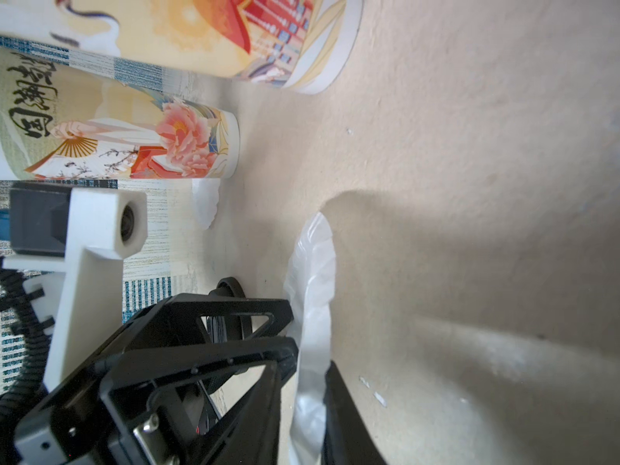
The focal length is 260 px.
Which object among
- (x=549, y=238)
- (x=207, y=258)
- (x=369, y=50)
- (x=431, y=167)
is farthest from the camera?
(x=207, y=258)

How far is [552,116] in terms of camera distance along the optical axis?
0.071 meters

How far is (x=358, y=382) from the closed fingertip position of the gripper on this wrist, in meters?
0.050

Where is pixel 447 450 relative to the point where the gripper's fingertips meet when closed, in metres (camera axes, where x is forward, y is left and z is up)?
(0.003, -0.054, -0.024)

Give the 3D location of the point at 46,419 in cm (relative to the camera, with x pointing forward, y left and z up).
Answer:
(9.5, 10.0, -6.6)

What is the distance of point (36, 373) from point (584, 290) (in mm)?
217

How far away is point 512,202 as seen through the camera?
7.9 centimetres

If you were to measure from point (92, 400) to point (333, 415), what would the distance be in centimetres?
10.9

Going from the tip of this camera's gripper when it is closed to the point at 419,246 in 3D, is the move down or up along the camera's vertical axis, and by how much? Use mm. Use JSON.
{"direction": "up", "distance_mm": 45}

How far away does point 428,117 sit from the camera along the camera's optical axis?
0.318ft

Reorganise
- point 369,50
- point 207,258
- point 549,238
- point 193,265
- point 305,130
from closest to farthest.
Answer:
point 549,238
point 369,50
point 305,130
point 207,258
point 193,265

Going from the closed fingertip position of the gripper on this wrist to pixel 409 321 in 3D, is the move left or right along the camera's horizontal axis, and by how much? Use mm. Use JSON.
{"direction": "right", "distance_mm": 43}

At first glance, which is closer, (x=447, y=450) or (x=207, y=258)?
(x=447, y=450)

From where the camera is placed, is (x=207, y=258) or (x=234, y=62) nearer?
(x=234, y=62)

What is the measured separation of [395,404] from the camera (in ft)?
0.380

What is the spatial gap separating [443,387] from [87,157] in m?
0.245

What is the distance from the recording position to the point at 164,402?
0.369 ft

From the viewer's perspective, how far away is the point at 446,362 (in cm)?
9.7

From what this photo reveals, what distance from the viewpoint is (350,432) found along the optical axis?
6.5cm

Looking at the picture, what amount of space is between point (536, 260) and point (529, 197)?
17 millimetres

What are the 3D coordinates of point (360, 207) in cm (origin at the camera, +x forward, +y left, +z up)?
(12.5, -2.4, 1.1)

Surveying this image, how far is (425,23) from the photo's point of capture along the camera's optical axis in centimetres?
9.6

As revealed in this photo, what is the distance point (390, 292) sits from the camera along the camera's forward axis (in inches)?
4.52

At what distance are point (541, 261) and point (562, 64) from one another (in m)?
0.048

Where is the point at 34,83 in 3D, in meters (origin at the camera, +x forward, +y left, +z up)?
(0.154, 0.171, 0.087)

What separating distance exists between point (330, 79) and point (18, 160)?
20.2 cm

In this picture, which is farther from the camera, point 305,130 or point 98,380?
point 305,130
